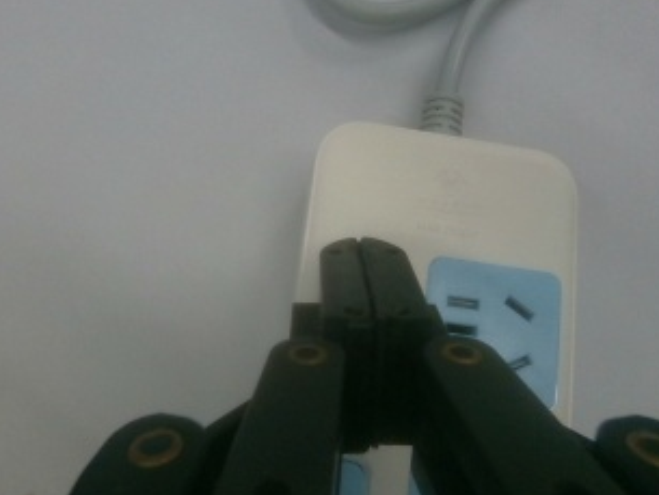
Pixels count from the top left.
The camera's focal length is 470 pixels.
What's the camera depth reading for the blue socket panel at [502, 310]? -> 4.6 in
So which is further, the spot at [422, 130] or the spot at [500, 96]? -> the spot at [500, 96]
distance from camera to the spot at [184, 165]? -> 5.8 in
